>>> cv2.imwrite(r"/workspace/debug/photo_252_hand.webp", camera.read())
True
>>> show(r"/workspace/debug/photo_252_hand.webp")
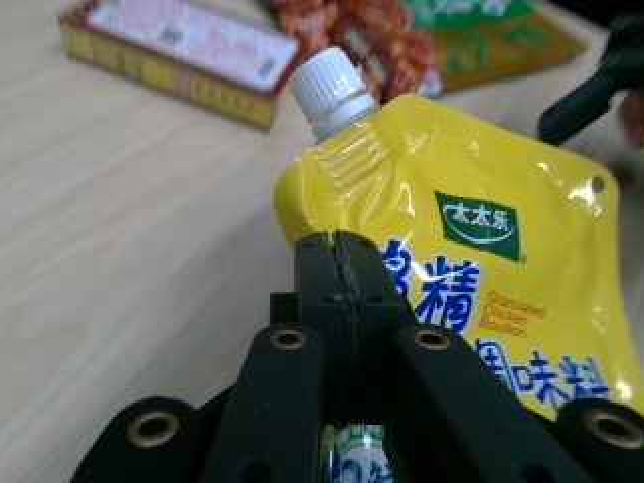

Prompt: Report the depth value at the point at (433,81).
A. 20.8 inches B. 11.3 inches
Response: B

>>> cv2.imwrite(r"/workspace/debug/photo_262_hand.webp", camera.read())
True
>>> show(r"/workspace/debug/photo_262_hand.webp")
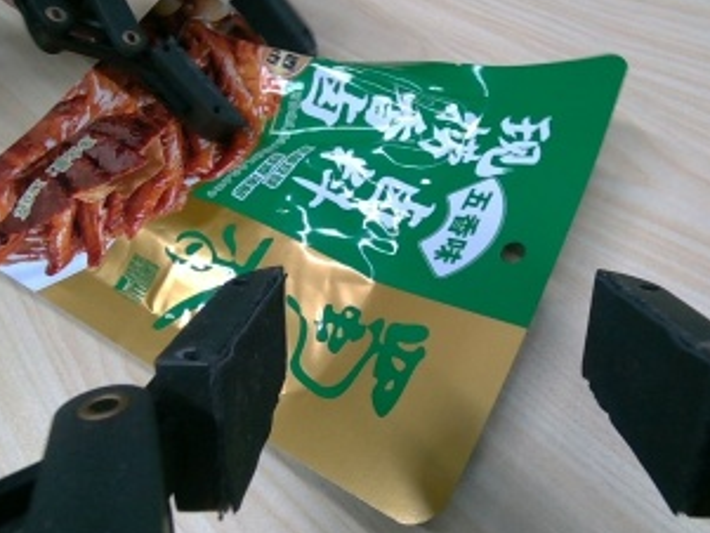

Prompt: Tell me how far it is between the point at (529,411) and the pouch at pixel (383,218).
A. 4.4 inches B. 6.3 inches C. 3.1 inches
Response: C

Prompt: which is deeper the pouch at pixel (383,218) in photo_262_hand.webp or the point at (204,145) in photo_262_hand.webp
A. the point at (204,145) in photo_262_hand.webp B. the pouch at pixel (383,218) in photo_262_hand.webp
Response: A

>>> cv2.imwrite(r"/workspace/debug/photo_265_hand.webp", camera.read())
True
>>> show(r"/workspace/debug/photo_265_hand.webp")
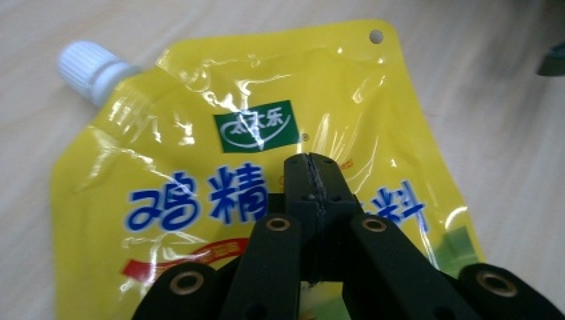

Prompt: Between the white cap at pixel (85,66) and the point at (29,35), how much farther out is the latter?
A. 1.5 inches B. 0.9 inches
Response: B

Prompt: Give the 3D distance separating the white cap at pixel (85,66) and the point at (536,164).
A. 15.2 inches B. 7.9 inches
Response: B

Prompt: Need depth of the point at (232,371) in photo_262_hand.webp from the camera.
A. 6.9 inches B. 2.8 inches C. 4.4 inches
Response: B

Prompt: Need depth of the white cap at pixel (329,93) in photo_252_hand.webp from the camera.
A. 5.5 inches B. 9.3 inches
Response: A

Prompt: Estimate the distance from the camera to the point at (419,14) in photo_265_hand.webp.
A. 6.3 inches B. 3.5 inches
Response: A

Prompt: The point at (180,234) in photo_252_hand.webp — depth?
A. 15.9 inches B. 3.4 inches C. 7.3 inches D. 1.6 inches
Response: C

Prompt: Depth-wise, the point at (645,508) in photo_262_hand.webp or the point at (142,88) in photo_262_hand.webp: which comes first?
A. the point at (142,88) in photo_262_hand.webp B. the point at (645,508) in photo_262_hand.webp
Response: B

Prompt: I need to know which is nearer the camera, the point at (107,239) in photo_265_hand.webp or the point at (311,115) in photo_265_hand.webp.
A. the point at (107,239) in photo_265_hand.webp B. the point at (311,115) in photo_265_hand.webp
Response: A

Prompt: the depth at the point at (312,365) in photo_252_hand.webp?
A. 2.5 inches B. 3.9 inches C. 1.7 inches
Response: A

